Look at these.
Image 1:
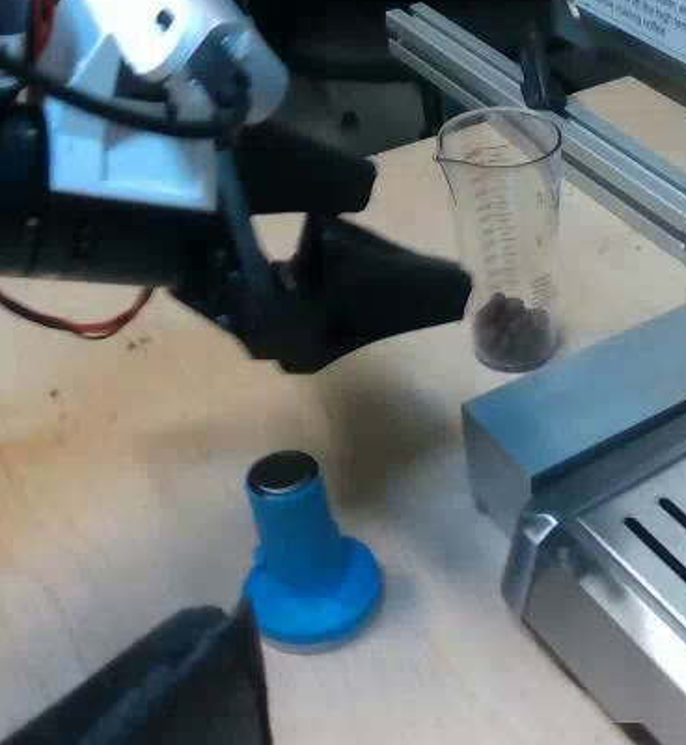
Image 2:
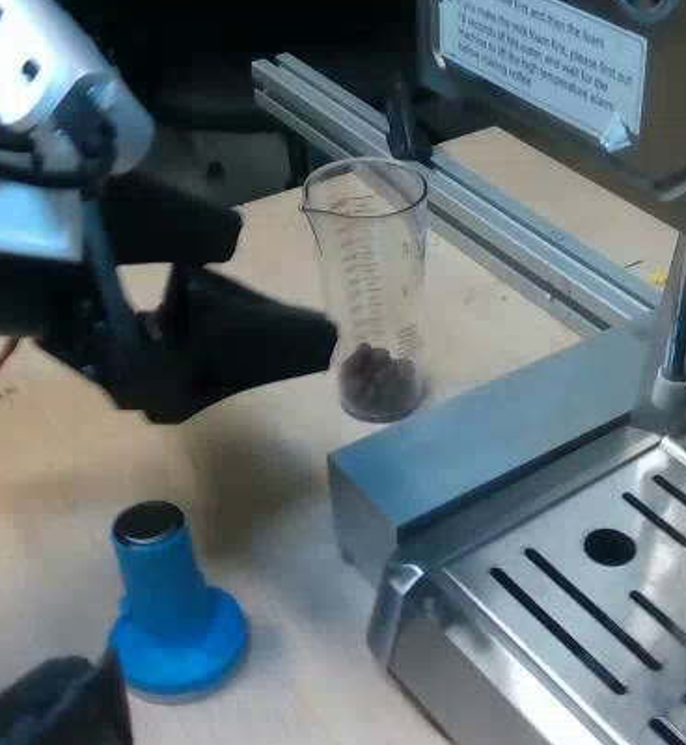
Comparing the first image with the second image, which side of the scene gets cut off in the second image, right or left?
left
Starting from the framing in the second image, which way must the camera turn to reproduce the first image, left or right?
left
